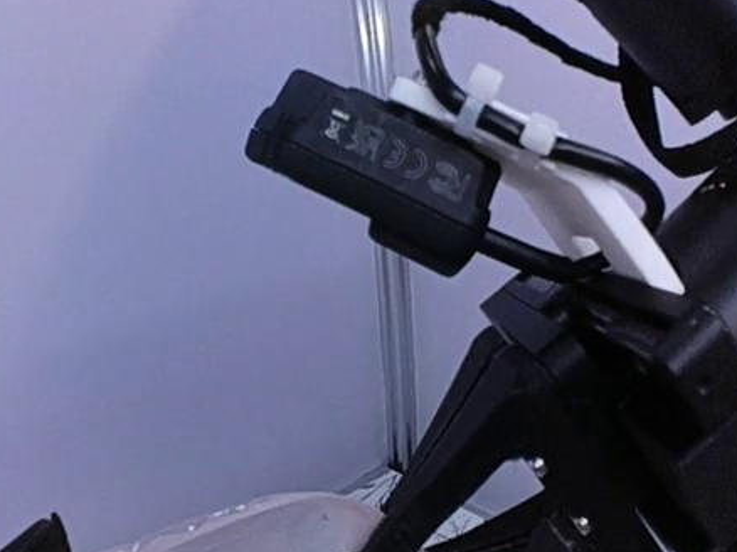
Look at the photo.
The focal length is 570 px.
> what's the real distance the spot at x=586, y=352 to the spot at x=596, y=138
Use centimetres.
I'd say 44.5 cm.
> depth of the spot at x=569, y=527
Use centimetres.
The spot at x=569, y=527 sits about 9.0 cm away.
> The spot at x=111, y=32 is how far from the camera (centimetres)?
It's about 46.4 cm away.
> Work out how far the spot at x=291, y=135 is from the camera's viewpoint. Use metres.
I'd estimate 0.112 m.
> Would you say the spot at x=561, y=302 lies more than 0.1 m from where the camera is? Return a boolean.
true
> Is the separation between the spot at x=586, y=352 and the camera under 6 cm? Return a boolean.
false
